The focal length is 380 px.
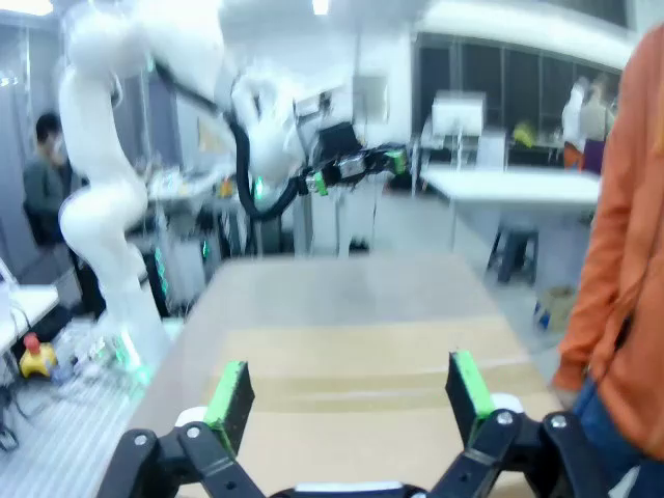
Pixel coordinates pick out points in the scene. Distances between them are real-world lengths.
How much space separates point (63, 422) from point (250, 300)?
0.48 m

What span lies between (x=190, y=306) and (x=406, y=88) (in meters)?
4.68

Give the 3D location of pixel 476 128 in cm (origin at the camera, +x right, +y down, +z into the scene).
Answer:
(188.6, -169.4, 445.1)

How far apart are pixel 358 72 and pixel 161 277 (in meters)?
4.45

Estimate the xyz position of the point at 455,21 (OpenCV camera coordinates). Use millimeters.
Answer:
(1840, -3522, 4591)

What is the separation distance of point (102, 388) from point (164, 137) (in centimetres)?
479.3

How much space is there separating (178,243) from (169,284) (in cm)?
27.4

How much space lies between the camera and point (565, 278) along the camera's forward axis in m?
2.46

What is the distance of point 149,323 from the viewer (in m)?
0.74

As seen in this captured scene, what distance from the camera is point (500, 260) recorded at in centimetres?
264.9

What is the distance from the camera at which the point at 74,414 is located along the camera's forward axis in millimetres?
577

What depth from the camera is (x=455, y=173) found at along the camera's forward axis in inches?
73.43

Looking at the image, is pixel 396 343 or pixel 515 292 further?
pixel 515 292

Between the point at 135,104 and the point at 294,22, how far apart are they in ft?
7.78

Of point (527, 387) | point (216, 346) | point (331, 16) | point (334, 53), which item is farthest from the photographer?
point (334, 53)

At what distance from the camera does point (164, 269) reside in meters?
2.18

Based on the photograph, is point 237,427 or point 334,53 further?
point 334,53

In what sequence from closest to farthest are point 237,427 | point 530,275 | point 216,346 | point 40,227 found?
1. point 237,427
2. point 216,346
3. point 40,227
4. point 530,275

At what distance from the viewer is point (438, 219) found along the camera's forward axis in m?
3.95

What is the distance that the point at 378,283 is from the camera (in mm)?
780

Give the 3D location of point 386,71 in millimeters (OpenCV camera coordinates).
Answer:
(826, -2855, 5207)

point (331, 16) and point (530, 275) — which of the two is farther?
point (331, 16)

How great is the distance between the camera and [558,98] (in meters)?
5.05
